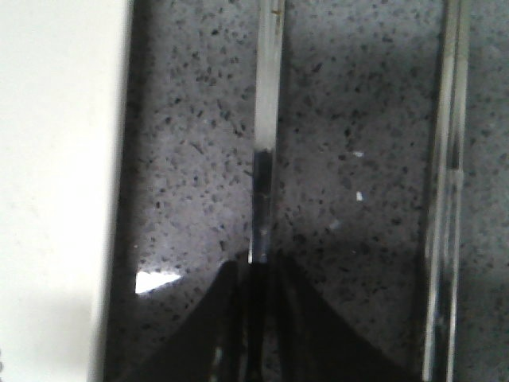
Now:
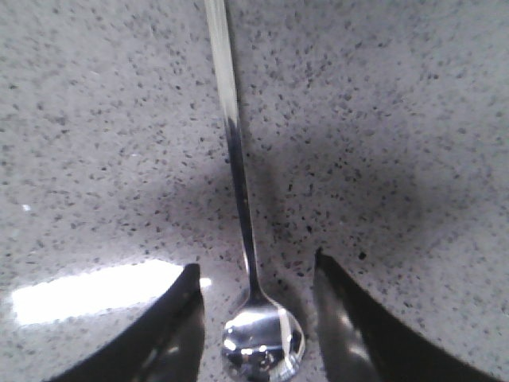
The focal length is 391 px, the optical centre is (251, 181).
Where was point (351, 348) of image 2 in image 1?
on the gripper
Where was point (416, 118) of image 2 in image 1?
out of view
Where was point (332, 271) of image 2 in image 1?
on the gripper
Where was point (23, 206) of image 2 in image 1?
[359, 194]
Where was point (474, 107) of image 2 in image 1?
out of view
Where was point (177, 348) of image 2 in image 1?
on the gripper
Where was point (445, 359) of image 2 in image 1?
on the gripper
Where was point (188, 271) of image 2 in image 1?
on the gripper
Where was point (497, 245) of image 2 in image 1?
out of view
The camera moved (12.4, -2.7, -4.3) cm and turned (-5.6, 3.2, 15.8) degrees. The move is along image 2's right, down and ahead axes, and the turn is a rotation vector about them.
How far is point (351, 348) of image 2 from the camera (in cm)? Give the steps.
Match in image 1: it moves with the camera, so can't triangulate
Estimated depth ≈ 7.7 cm
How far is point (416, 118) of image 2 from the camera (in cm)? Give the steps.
Match in image 1: out of view, so can't triangulate
Estimated depth ≈ 17.7 cm
